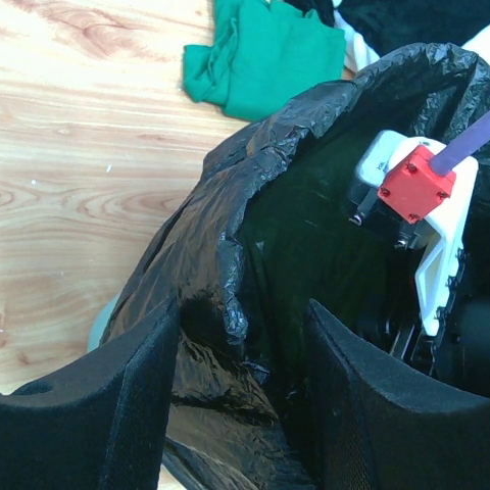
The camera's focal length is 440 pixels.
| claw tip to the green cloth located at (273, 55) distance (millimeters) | 411 |
